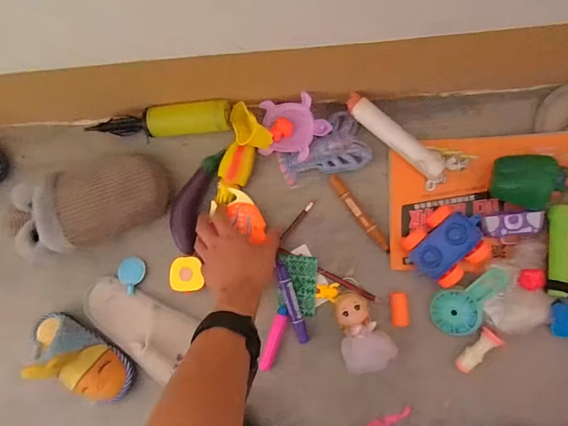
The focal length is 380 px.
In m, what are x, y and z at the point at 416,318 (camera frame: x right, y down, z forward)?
(0.178, 0.141, 0.513)

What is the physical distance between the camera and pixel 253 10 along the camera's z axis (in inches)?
33.71

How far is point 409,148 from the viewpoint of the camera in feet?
1.678

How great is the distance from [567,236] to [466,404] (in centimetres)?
25.2

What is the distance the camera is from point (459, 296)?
0.495m

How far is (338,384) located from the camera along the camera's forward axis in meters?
0.536

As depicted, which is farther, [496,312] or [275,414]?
[275,414]

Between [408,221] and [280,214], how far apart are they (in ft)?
0.594

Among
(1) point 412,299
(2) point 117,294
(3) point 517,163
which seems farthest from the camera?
(2) point 117,294

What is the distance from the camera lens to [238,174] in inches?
21.75

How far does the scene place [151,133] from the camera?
563 millimetres

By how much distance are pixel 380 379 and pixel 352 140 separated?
332 mm

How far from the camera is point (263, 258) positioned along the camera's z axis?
48.9cm

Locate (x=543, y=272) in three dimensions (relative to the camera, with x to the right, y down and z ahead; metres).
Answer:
(0.314, 0.072, 0.462)

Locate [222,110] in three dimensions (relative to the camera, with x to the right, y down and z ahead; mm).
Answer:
(-88, -148, 552)

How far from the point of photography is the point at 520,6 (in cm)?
71.6

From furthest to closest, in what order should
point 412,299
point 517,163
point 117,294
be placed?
1. point 117,294
2. point 412,299
3. point 517,163

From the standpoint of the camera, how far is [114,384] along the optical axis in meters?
0.555

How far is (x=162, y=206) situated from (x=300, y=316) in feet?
0.859

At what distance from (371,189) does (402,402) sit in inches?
11.50

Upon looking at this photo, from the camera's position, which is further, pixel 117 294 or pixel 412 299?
pixel 117 294

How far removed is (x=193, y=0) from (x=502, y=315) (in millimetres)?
830
